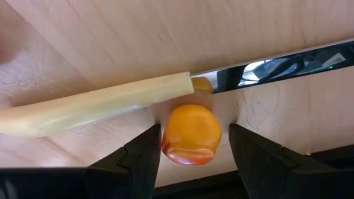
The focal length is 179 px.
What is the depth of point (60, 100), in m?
0.079
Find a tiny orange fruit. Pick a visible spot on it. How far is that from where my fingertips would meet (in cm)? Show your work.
Where the fingertips would meet: at (195, 131), depth ≈ 10.9 cm
Tiny orange fruit: at (190, 134), depth ≈ 8.7 cm
Ahead = object depth − fingertip depth = 8.7 − 10.9 = -2.2 cm
Right of the fingertips ≈ -0.4 cm
Down from the fingertips ≈ -0.2 cm
Total distance = √(ahead² + right² + down²) = √((-2.2)² + (-0.4)² + (-0.2)²) = 2.2 cm
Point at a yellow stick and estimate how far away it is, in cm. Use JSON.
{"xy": [94, 108], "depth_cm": 7.9}
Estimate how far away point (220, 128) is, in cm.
9.1
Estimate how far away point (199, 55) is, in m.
0.071
